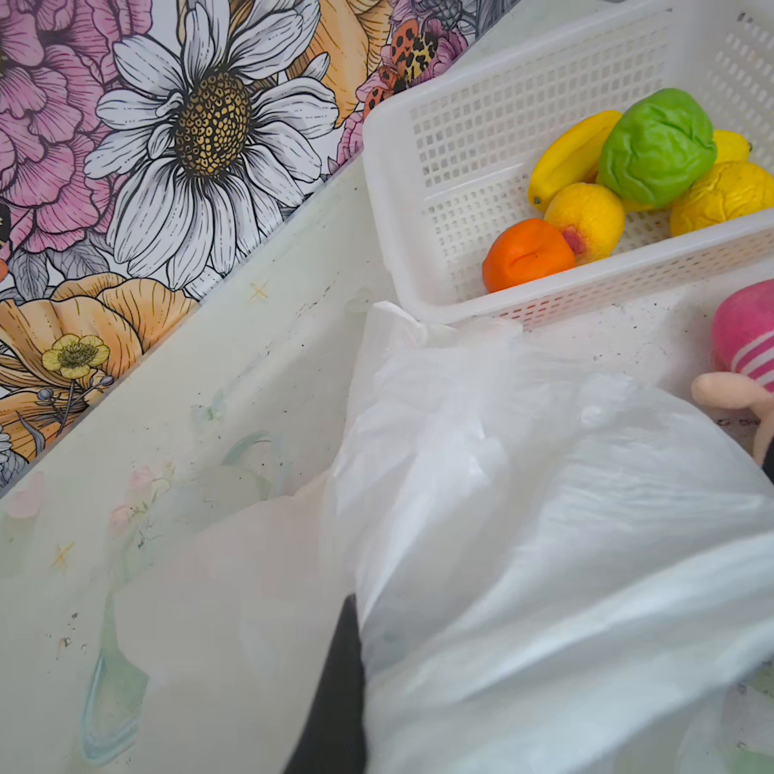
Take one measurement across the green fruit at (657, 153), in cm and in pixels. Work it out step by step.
True size: about 7.1 cm
Edges: (623, 114), (688, 188)
Apparent size = sqrt((688 - 623)^2 + (188 - 114)^2) = 98 px
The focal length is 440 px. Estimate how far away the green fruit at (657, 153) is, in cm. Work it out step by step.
Distance from the camera = focal length * true size / apparent size = 440 * 7.1 / 98 = 31.9 cm
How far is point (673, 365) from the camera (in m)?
0.35
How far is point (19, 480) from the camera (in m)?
0.54
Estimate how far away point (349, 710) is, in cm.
6.1
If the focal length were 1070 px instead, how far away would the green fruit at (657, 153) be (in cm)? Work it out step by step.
Distance from the camera = focal length * true size / apparent size = 1070 * 7.1 / 98 = 77.5 cm
